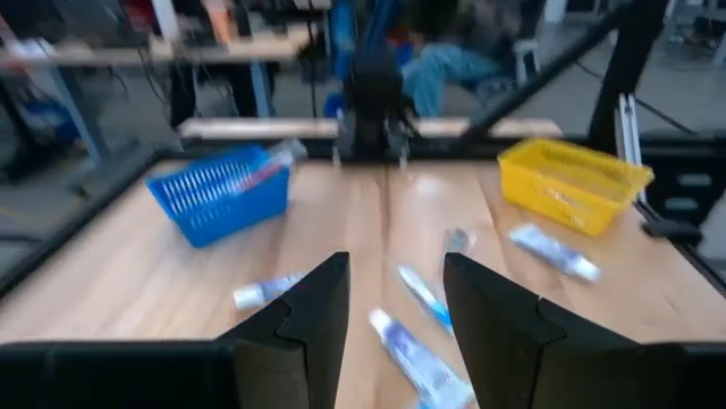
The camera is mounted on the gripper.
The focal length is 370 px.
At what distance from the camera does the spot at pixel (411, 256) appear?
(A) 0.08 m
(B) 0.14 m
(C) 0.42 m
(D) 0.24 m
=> C
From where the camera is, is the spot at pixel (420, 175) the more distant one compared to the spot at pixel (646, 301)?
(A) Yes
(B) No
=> A
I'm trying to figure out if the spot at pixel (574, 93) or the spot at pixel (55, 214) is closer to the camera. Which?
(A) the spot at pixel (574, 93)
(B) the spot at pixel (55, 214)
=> B
